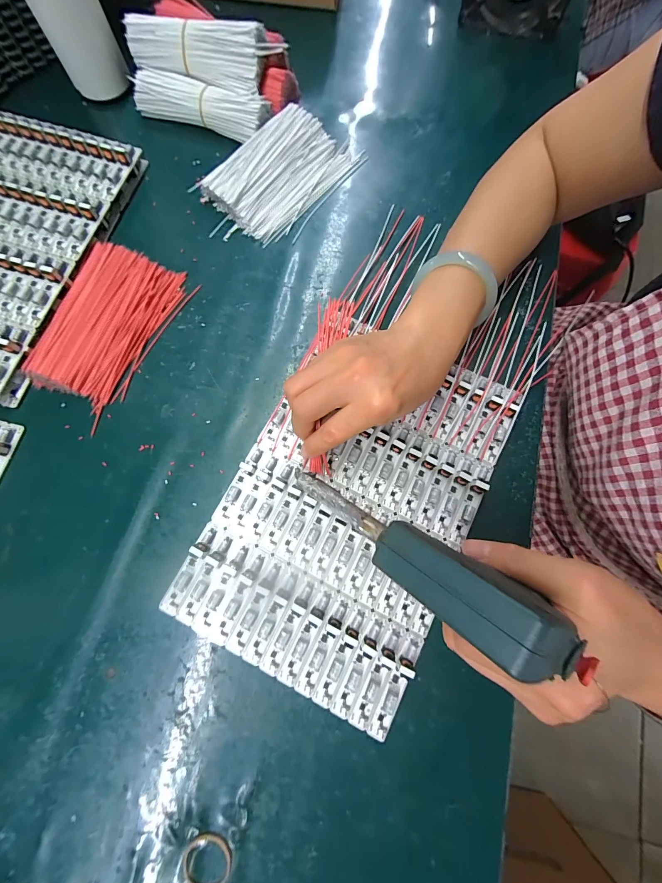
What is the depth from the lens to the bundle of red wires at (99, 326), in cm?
29.9
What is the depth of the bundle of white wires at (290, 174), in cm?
34.3
